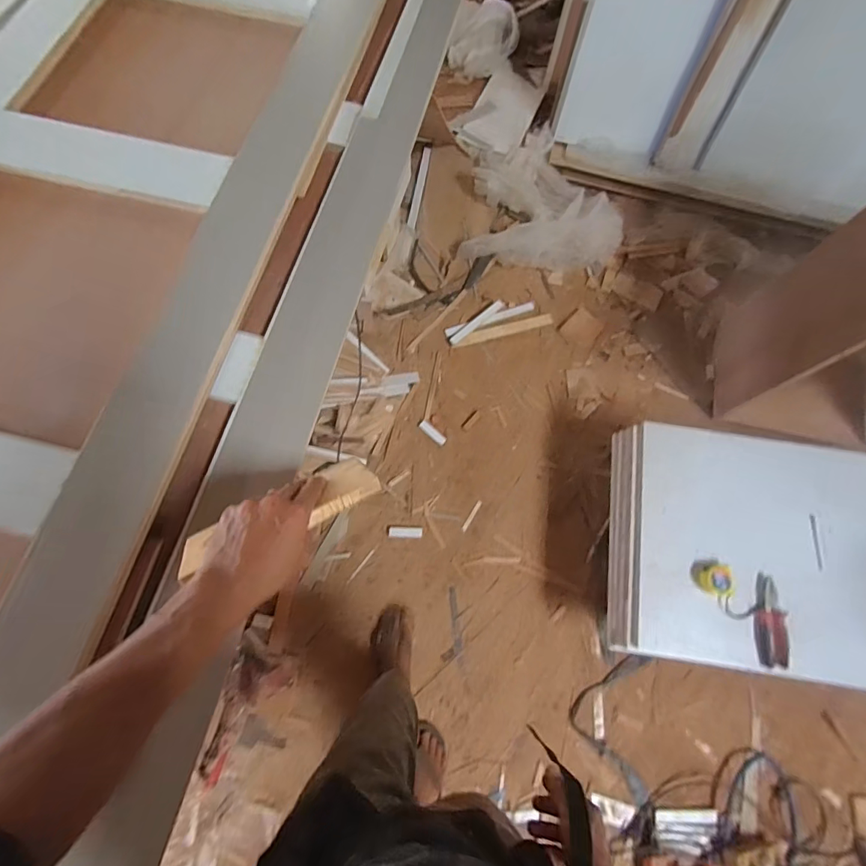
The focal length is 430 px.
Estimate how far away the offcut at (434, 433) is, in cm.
141.9
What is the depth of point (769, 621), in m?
0.983
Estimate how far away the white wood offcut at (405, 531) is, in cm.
133.3
